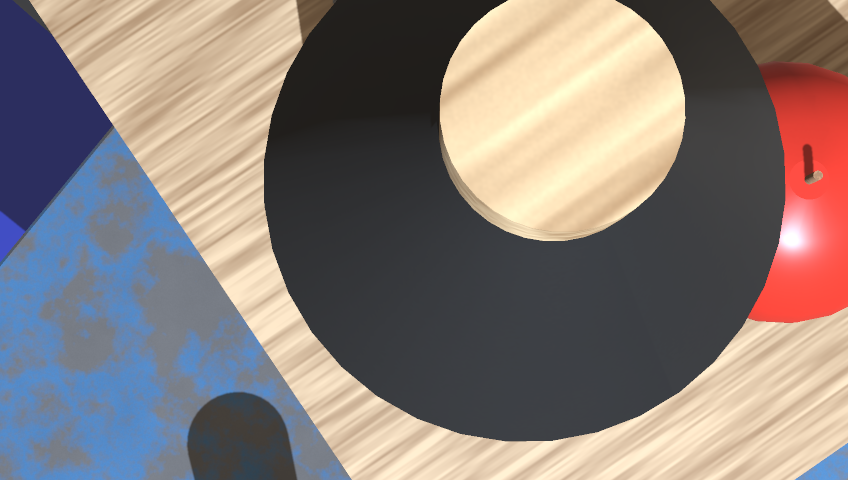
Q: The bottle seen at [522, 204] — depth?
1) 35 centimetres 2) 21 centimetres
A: 2
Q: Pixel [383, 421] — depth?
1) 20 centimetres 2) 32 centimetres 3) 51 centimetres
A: 3
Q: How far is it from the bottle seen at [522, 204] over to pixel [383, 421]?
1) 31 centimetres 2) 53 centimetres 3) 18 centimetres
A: 1
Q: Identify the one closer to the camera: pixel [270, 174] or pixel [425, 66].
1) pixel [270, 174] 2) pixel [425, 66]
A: 2
